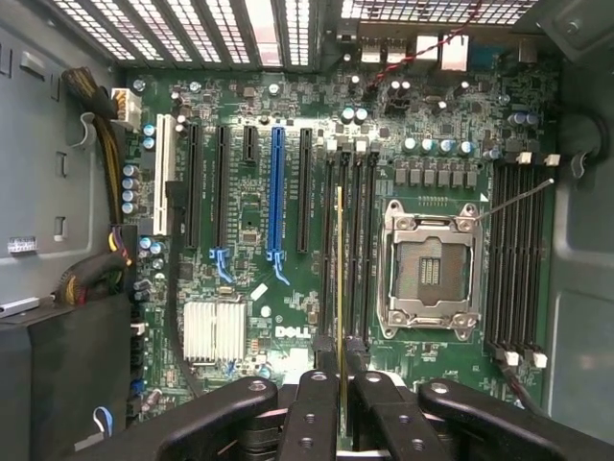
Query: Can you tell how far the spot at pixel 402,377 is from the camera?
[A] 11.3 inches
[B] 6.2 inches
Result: [A]
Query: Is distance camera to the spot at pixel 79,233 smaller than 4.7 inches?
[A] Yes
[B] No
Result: [B]
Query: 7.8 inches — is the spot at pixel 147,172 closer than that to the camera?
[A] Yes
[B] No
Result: [B]
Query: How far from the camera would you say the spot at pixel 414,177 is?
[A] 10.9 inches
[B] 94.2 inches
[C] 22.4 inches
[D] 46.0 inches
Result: [A]
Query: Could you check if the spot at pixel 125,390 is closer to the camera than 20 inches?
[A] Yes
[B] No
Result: [A]
